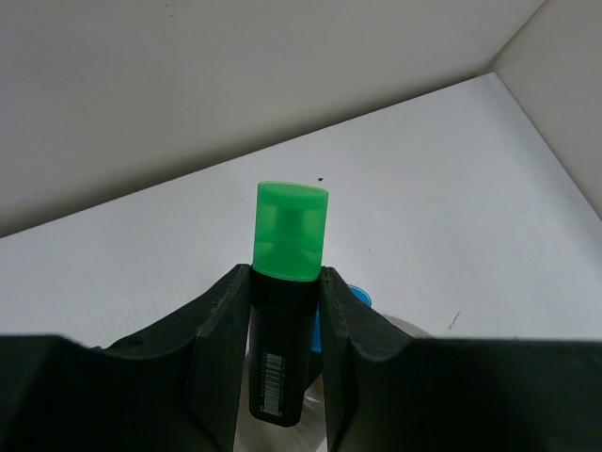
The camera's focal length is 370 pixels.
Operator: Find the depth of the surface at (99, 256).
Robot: Depth: 0.26 m.
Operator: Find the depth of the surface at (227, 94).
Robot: Depth: 0.24 m.
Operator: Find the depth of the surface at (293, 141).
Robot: Depth: 0.31 m.
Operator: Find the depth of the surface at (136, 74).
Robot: Depth: 0.19 m.
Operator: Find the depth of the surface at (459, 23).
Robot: Depth: 0.28 m.
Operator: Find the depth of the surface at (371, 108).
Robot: Depth: 0.35 m.
